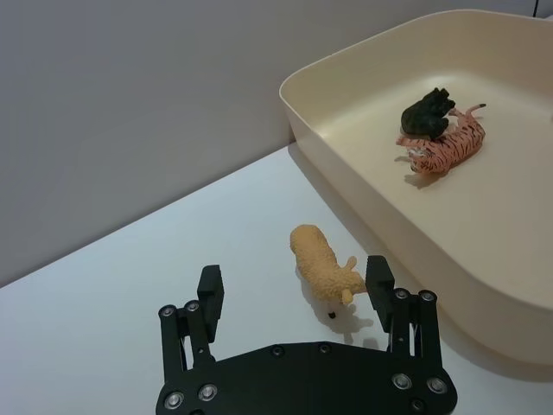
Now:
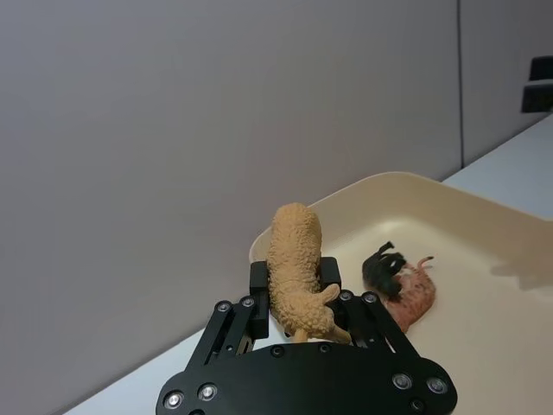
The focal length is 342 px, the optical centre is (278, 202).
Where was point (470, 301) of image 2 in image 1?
[523, 148]
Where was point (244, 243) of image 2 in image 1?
[275, 80]
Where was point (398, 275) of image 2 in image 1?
[445, 118]
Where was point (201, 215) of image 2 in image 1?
[229, 37]
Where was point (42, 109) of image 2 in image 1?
out of view
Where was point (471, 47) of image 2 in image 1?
out of view
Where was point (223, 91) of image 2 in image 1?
out of view
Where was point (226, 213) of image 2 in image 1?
[257, 38]
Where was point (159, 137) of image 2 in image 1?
out of view
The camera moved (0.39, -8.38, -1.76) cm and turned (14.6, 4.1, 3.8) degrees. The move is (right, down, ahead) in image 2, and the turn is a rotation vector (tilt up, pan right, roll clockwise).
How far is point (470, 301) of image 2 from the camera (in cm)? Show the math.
Same point in image 1: (523, 148)
Lens distortion: small
With the camera's turn undone = (523, 148) rotated by (-14.6, -4.1, -3.8) degrees = (484, 222)
Parallax in y = 222 - 301 = -79 px
Pixels from centre = 222 - 202 = 20 px
Depth = (focal length * move down - pixels from centre * move ahead) / parallax = (342 * (-8.38) - 20 * (-1.76)) / (-79) = (-2865.96 - (-35.2)) / (-79) = -2830.76 / (-79) = 35.8 cm
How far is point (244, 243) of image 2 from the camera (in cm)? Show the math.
Same point in image 1: (275, 80)
Lens distortion: small
With the camera's turn undone = (275, 80) rotated by (-14.6, -4.1, -3.8) degrees = (246, 173)
Parallax in y = 173 - 243 = -70 px
Pixels from centre = 173 - 202 = -29 px
Depth = (focal length * move down - pixels from centre * move ahead) / parallax = (342 * (-8.38) - (-29) * (-1.76)) / (-70) = (-2865.96 - 51.04) / (-70) = -2917 / (-70) = 41.7 cm
